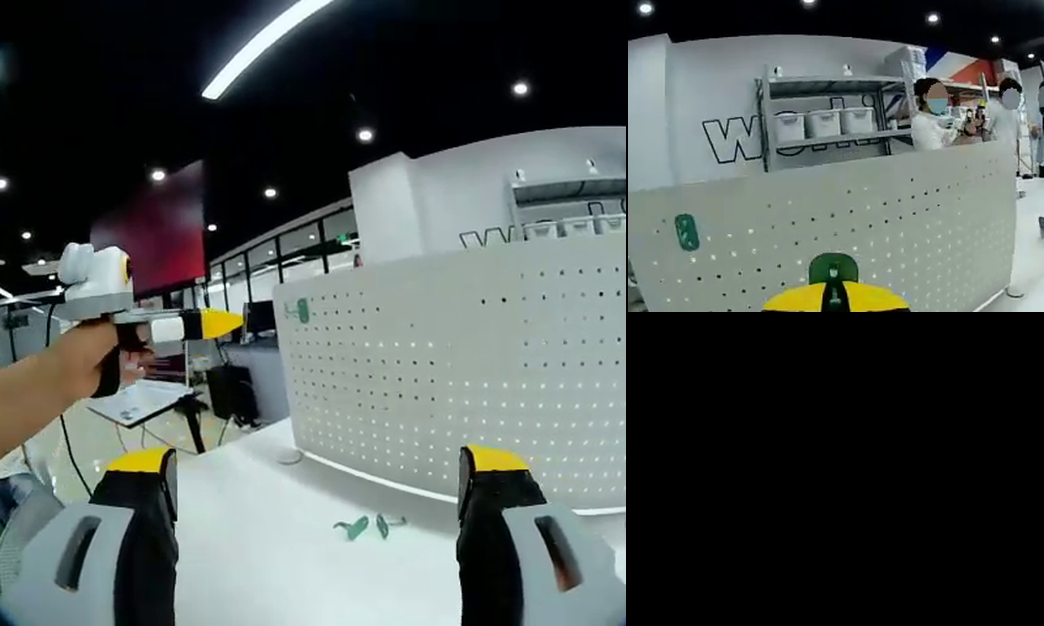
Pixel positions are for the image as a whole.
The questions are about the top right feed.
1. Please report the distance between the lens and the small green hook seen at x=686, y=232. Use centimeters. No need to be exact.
25cm
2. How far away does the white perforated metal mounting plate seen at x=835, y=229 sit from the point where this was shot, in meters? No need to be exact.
0.32m
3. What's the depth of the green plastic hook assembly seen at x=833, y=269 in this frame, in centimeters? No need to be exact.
12cm
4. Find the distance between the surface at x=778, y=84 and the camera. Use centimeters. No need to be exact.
220cm
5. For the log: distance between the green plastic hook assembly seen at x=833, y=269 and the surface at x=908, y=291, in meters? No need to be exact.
0.32m
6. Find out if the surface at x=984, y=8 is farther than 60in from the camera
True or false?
true
